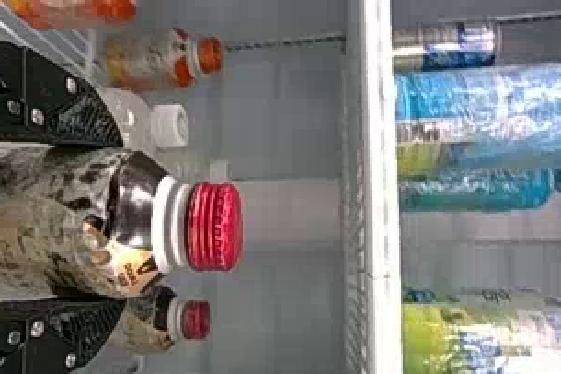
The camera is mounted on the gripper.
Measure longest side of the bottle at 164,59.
5.0 inches.

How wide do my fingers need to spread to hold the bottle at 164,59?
2.3 inches.

